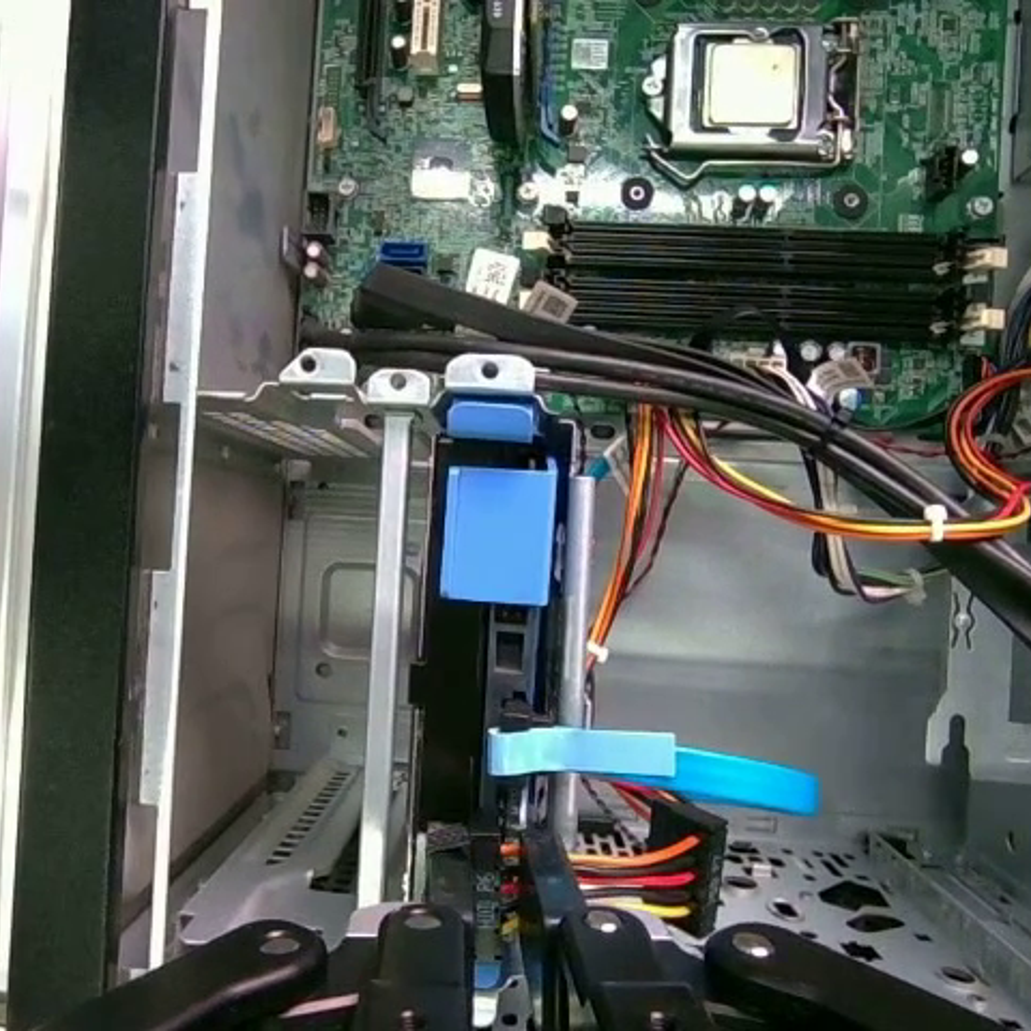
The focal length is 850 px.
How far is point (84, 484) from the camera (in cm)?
15.5
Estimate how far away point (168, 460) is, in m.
0.161
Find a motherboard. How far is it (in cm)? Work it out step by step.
Position in the image: (632, 166)
Opposite edges: (310, 192), (997, 215)
Size in the image = sqrt((997 - 310)^2 + (215 - 192)^2) = 687 px
Physical size: about 24.3 cm
Depth = focal length * physical size / size in the image = 850 * 24.3 / 687 = 30.1 cm
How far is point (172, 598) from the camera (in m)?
0.161
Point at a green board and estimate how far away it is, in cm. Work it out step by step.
Position in the image: (933, 52)
Opposite edges: (314, 163), (997, 163)
Size in the image = 997 - 314 = 683 px
Physical size: about 24.3 cm
Depth = focal length * physical size / size in the image = 850 * 24.3 / 683 = 30.2 cm
